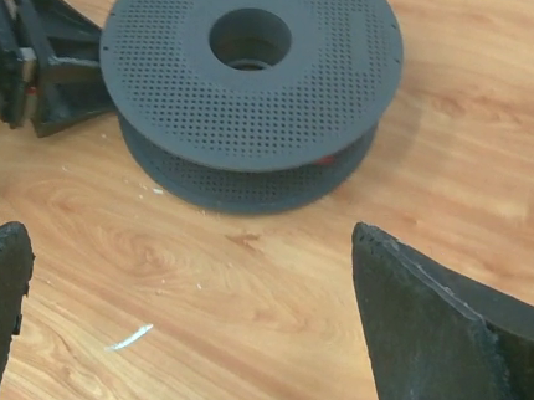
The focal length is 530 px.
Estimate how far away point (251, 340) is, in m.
0.33
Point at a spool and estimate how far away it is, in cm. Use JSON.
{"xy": [250, 54], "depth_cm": 38.3}
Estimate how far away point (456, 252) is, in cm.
34.2
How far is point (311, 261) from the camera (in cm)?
35.3
